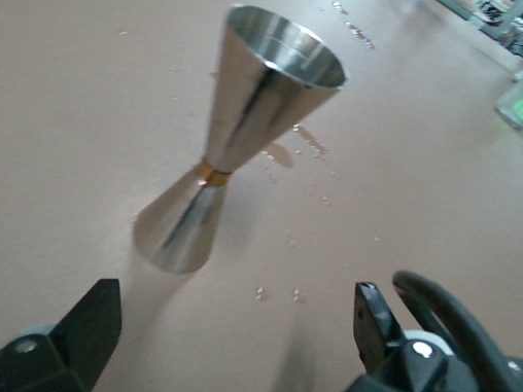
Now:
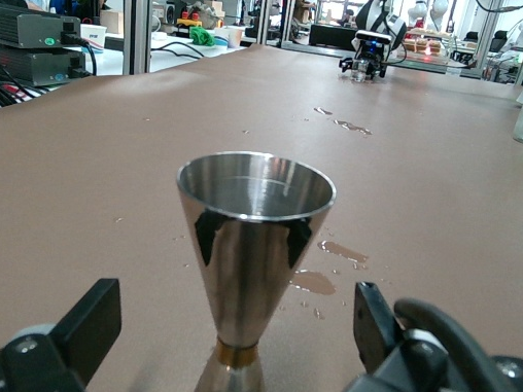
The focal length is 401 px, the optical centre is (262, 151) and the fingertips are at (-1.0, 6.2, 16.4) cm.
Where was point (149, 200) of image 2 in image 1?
[154, 26]
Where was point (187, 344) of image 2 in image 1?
[162, 159]
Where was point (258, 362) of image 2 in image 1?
[225, 189]
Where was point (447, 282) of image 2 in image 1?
[382, 195]
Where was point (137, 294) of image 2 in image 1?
[126, 105]
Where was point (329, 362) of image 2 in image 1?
[270, 214]
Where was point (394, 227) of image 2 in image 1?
[360, 138]
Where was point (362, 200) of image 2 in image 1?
[343, 105]
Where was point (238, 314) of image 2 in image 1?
[228, 144]
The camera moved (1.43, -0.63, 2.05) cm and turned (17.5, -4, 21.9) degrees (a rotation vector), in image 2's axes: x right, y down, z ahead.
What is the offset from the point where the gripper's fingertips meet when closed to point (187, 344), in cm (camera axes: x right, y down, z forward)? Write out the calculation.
Match in image 1: (162, 159)
Lens distortion: small
Without the rotation = (162, 159) rotated by (-17.5, 4, -21.9) degrees = (220, 317)
Disparity in x = 220 - 187 = 33 px
Pixels from centre = 220 - 262 = -42 px
Depth = (focal length · move right - pixels from centre · move ahead) / disparity = (401 · 1.43 - (-42) · 2.05) / 33 = (573.43 - (-86.1)) / 33 = 659.53 / 33 = 20.0 cm
Right of the camera = (x - centre x) · depth / focal length = (187 - 262) · 20.0 / 401 = -3.7 cm
Down from the camera = (y - centre y) · depth / focal length = (344 - 151) · 20.0 / 401 = 9.6 cm
From the fingertips = (right, down, depth) - fingertips = (-3.7, 9.6, 20.0) - (-1.0, 6.2, 16.4) = (-2.7, 3.4, 3.6) cm
Between the fingers? no
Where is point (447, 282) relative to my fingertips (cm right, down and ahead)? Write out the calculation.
Match in image 1: (382, 195)
Lens distortion: small, but the parallax is too slight for a reliable depth
Depth ≈ 28.7 cm
Right of the camera ≈ 13.4 cm
Down from the camera ≈ 9.5 cm
From the fingertips = (right, down, depth) - fingertips = (13.4, 9.5, 28.7) - (-1.0, 6.2, 16.4) = (14.4, 3.3, 12.3) cm
Between the fingers? no
